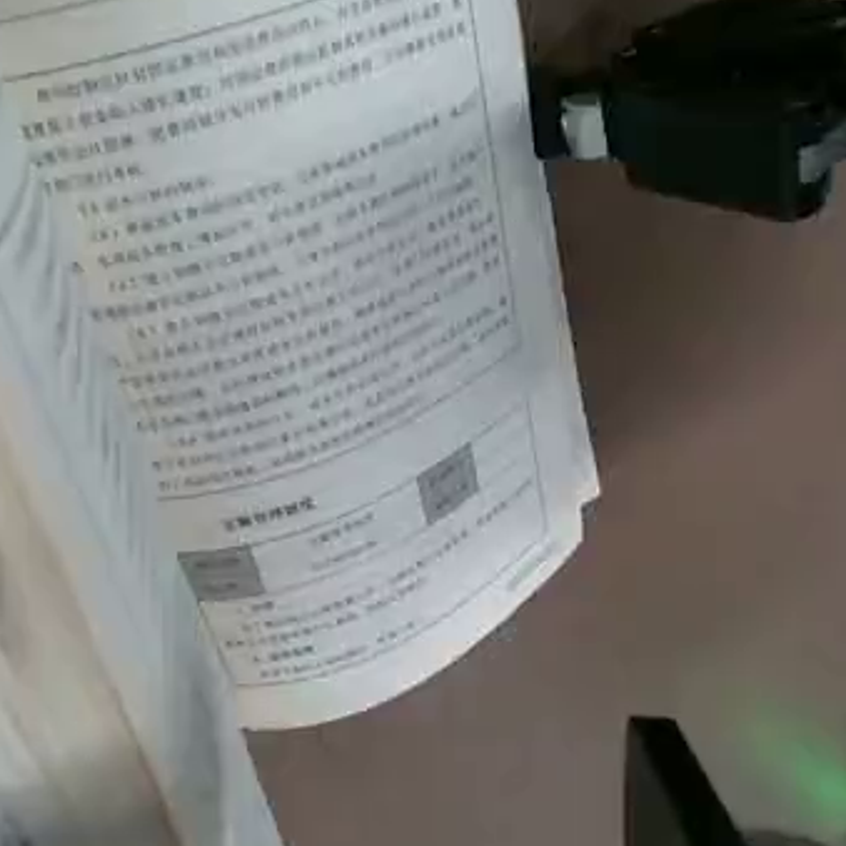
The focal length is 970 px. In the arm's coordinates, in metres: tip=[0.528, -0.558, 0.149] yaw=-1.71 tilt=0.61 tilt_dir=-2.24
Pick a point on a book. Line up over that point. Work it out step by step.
Book: at (111, 290)
Spot straight below the gripper: (147, 467)
Gap right in the picture: about 0.000 m
Gap up in the picture: about 0.042 m
Picture right, in the arm's axes = (cos(yaw), sin(yaw)) = (cos(-1.71), sin(-1.71)) = (-0.139, -0.990)
Picture up, in the arm's axes = (-sin(yaw), cos(yaw)) = (0.990, -0.139)
Move = gap right * picture right + gap up * picture up = 0.000 * (-0.139, -0.990) + 0.042 * (0.990, -0.139) = (0.042, -0.006) m
Goal = tip + move = (0.528, -0.558) + (0.042, -0.006) = (0.570, -0.564) m
Distance to move = sqrt(0.042^2 + (-0.006)^2) = 0.042 m
Lined up to begin with (within 0.02 m)? 0.042 >= 0.02, so no
